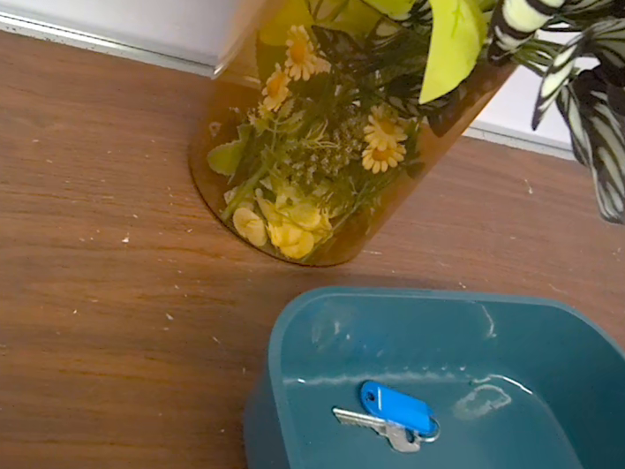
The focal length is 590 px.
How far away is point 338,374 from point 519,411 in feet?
0.430

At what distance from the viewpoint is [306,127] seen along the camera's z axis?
323 millimetres

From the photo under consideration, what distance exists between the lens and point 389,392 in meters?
0.351

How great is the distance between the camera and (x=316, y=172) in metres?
0.339

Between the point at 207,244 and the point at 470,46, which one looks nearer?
the point at 470,46

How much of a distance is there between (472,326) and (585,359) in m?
0.076

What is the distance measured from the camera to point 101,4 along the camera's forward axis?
1.434 ft

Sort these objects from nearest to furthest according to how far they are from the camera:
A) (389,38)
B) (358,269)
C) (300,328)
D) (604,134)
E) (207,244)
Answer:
(604,134)
(389,38)
(300,328)
(207,244)
(358,269)

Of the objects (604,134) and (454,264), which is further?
(454,264)

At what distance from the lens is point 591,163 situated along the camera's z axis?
0.254 m

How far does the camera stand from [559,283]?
0.524 metres

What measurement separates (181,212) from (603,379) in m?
0.278

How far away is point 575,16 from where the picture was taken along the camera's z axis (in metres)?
0.204

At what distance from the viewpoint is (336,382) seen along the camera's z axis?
0.343 metres

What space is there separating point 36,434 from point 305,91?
0.200 m

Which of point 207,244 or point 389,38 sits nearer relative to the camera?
point 389,38

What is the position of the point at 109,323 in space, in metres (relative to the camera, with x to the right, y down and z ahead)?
(-0.107, 0.043, 0.301)

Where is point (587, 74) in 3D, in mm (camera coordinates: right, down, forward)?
(102, -57, 234)

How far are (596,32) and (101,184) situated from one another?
0.888ft

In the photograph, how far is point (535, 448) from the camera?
38.6 centimetres

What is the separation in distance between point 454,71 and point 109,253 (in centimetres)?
21.6

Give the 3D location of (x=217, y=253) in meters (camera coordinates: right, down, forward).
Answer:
(-0.060, 0.011, 0.364)

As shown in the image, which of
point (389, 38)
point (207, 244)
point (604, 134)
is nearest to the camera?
point (604, 134)
